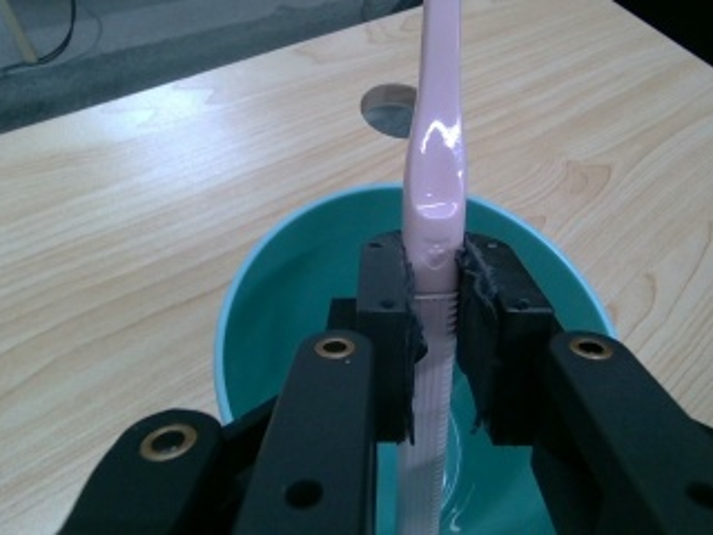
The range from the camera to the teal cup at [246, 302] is 0.115 m.
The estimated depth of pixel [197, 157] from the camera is 0.258 m.
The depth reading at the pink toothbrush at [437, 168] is 0.091 m.
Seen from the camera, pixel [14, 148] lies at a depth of 0.249 m.
